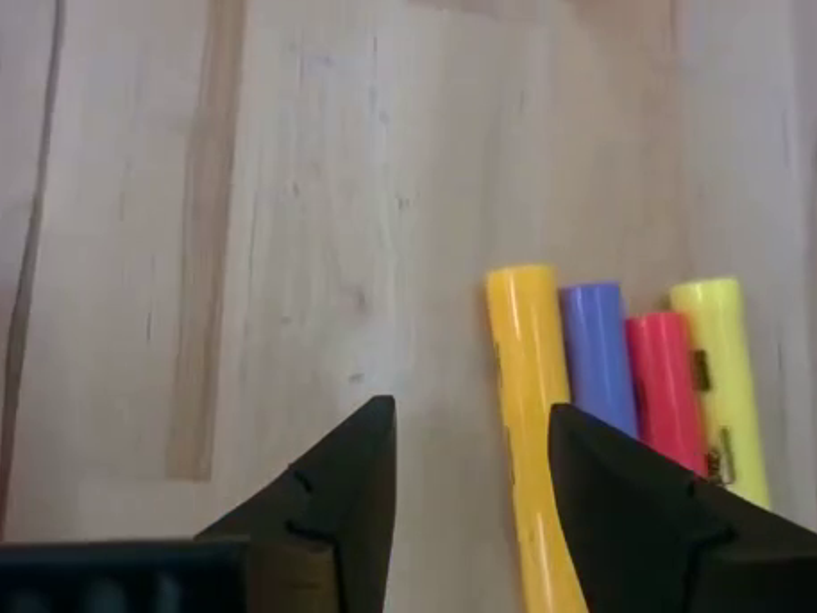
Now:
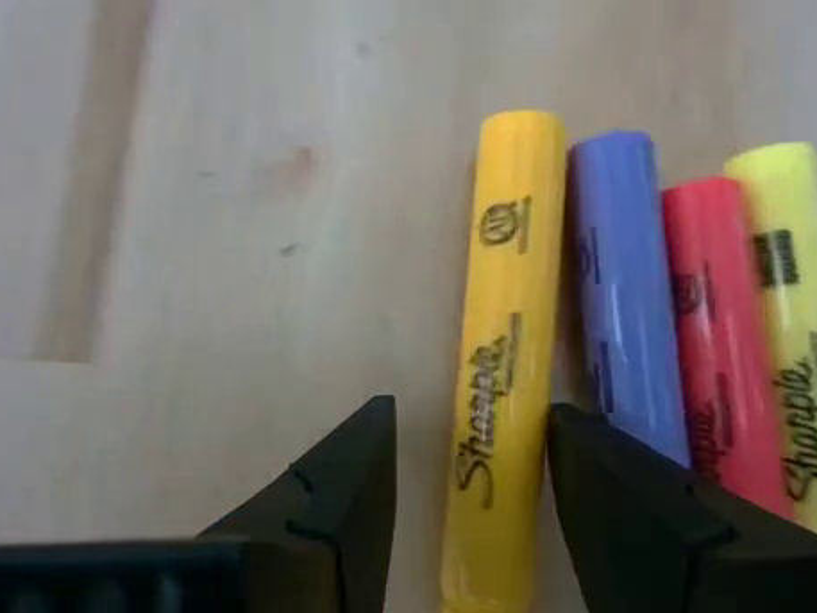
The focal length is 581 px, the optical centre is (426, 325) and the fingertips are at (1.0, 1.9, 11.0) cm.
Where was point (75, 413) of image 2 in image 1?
[202, 519]
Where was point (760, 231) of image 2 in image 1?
[698, 348]
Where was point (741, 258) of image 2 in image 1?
[684, 370]
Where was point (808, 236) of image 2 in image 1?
[734, 348]
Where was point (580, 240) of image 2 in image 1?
[571, 359]
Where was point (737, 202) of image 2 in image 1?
[679, 326]
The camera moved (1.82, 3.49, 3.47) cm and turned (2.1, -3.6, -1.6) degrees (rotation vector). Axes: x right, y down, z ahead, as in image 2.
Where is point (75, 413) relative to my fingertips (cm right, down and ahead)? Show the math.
In image 1: (202, 519)
Lens distortion: small
With the camera's turn undone = (202, 519) rotated by (-2.1, 3.6, 1.6) degrees = (235, 533)
Disparity in x = 235 - 75 = 160 px
Pixels from centre = 235 - 426 = -191 px
Depth = (focal length × move right - pixels from centre × move ahead) / disparity = (581 × 1.82 - (-191) × 3.47) / 160 = (1057.42 - (-662.77)) / 160 = 1720.19 / 160 = 10.8 cm
Right of the camera = (x - centre x) × depth / focal length = (75 - 426) × 10.8 / 581 = -6.5 cm
Down from the camera = (y - centre y) × depth / focal length = (413 - 325) × 10.8 / 581 = 1.6 cm
Offset = (right, down, depth) - fingertips = (-6.5, 1.6, 10.8) - (1.0, 1.9, 11.0) = (-7.5, -0.3, -0.2) cm
Is that point where the fingertips would close? no
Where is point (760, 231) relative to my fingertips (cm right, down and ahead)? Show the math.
In image 1: (698, 348)
Lens distortion: small
With the camera's turn undone = (698, 348) rotated by (-2.1, 3.6, 1.6) degrees = (744, 379)
Disparity in y = 379 - 231 = 148 px
Pixels from centre = 379 - 325 = 54 px
Depth = (focal length × move down - pixels from centre × move ahead) / disparity = (581 × 3.49 - 54 × 3.47) / 148 = (2027.69 - 187.38) / 148 = 1840.31 / 148 = 12.4 cm
Right of the camera = (x - centre x) × depth / focal length = (760 - 426) × 12.4 / 581 = 7.1 cm
Down from the camera = (y - centre y) × depth / focal length = (231 - 325) × 12.4 / 581 = -2.0 cm
Offset = (right, down, depth) - fingertips = (7.1, -2.0, 12.4) - (1.0, 1.9, 11.0) = (6.1, -3.9, 1.4) cm
Is that point where the fingertips would close? no
